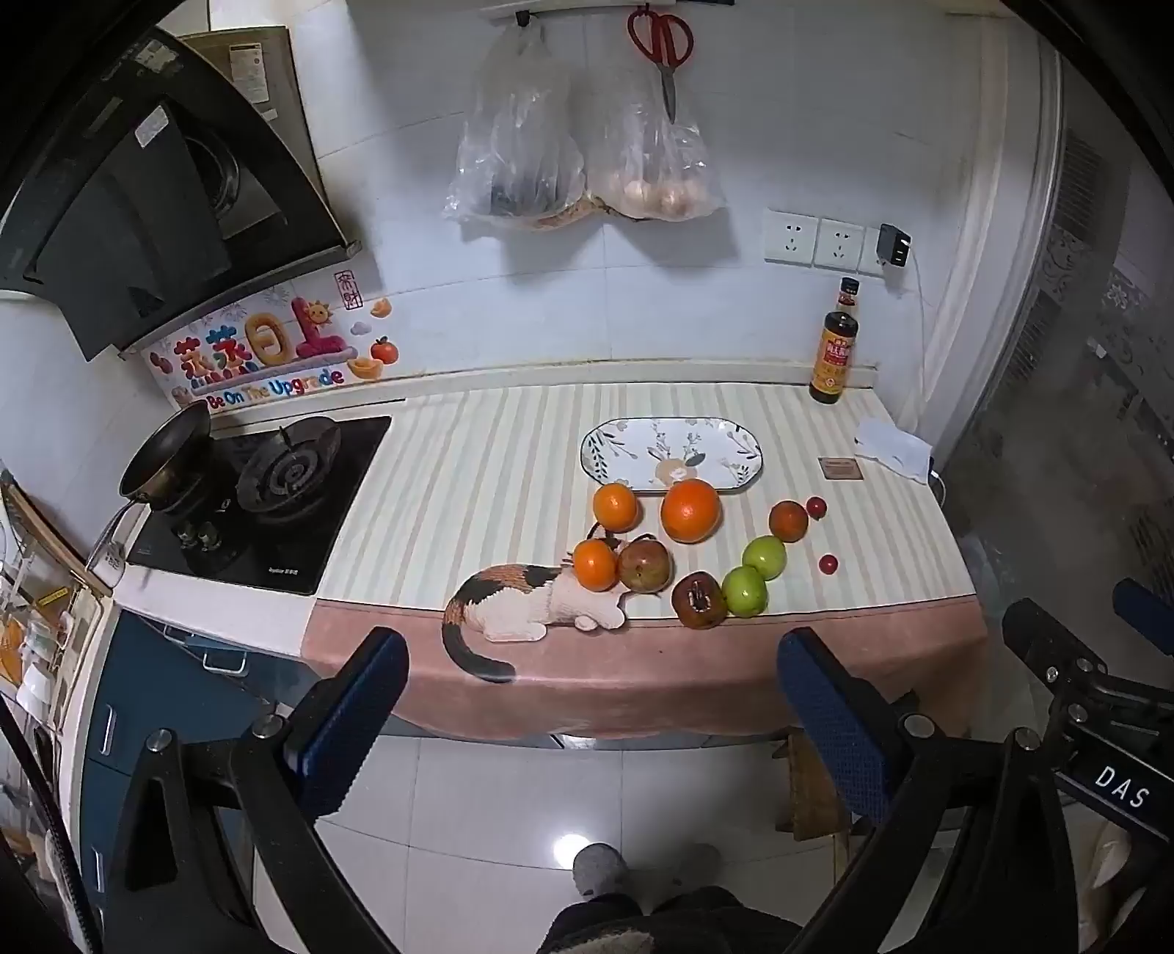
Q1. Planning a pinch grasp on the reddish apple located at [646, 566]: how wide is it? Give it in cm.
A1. About 6.8 cm

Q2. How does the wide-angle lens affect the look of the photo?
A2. It gives a curved, fisheye-like view with dark areas at the corners.

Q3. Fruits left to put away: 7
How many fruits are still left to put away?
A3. There are 7 fruits left to put away.

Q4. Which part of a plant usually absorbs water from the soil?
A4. The roots

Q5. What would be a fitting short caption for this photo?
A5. Fruit on a kitchen counter

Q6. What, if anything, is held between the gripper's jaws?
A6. The gripper isn't holding anything; its jaws are open and empty.

